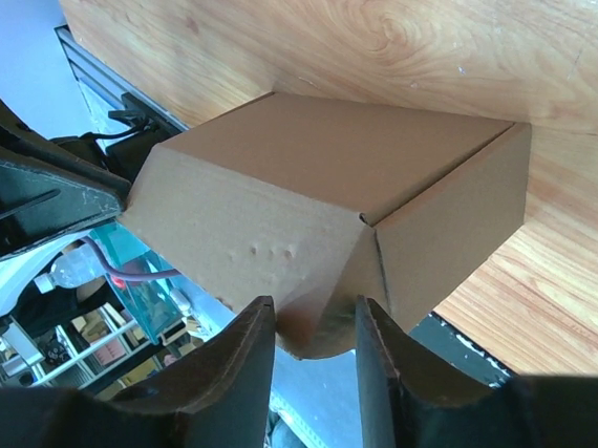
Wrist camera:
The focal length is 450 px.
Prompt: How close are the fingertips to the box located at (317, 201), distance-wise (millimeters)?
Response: approximately 35 mm

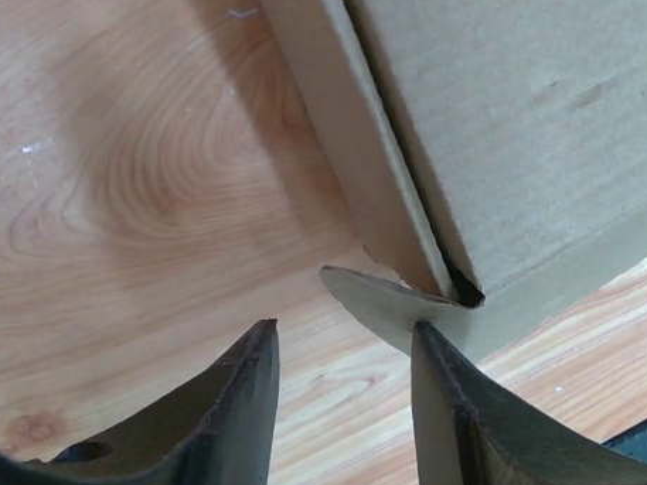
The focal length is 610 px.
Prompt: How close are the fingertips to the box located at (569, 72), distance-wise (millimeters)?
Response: approximately 77 mm

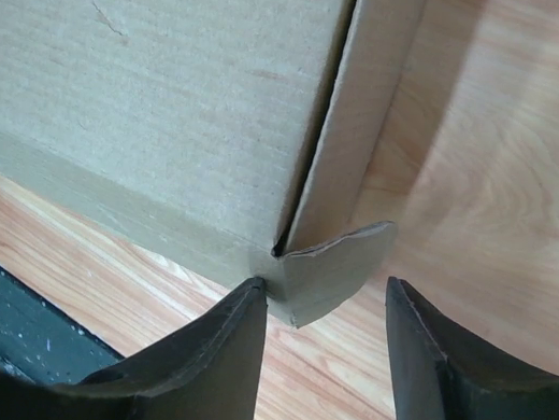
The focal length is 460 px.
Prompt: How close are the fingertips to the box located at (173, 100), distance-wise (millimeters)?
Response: approximately 69 mm

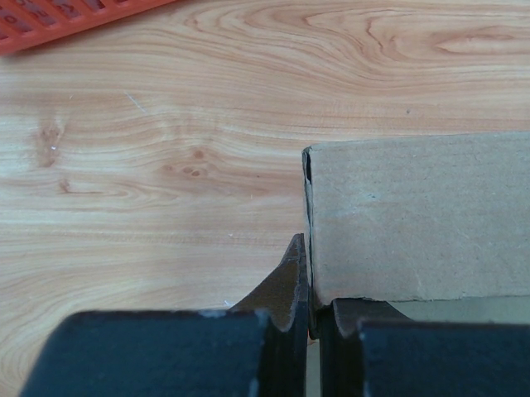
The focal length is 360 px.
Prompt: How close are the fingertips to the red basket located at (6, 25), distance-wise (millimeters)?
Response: approximately 211 mm

